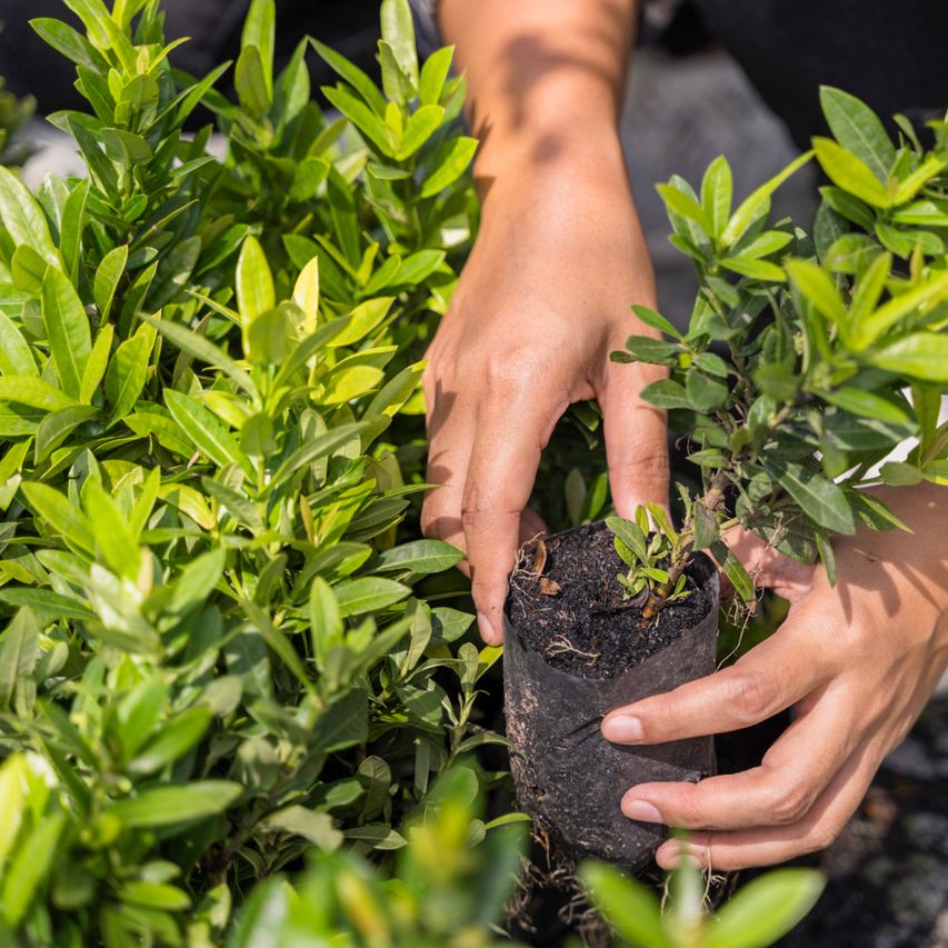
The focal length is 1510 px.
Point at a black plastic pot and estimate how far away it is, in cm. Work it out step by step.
Position in the image: (579, 749)
Edges: (551, 848), (696, 558)
Apparent span = √((696 − 551)² + (848 − 558)²) = 324 px
Actual span ≈ 12.0 cm
Distance = focal length × actual span ÷ apparent span = 1510 × 12.0 ÷ 324 = 55.9 cm
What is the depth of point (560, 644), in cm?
54.6
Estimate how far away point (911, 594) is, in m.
0.589
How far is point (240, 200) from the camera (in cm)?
63.3
